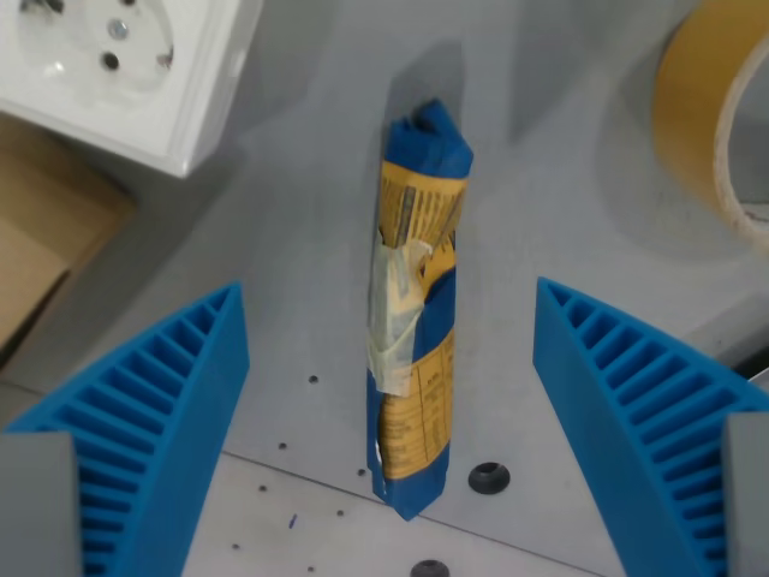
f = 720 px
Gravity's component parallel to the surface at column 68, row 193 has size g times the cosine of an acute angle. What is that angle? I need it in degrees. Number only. 1
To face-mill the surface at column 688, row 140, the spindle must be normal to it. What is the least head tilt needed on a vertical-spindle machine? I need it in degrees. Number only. 90
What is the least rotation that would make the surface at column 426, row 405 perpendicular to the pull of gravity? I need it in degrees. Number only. 45
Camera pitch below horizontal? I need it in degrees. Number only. 64
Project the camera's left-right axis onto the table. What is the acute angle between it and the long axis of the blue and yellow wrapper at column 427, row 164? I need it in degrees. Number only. 90
